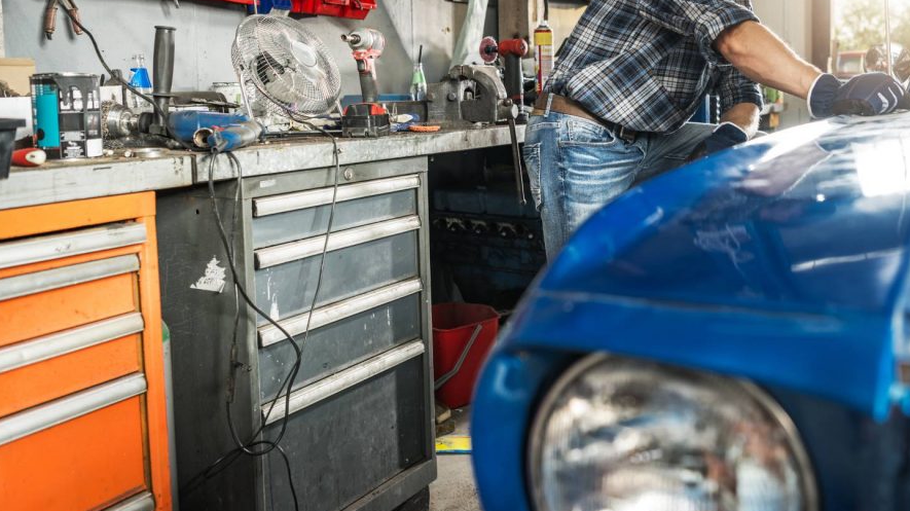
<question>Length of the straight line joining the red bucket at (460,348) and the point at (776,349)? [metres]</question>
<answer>Approx. 2.14 m.</answer>
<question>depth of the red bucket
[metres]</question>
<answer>Approx. 2.88 m.</answer>
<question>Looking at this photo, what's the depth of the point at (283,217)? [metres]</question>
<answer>Approx. 2.06 m.</answer>
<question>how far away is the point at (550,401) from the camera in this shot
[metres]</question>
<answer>Approx. 0.92 m.</answer>
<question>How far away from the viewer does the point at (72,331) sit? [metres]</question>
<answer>Approx. 1.73 m.</answer>
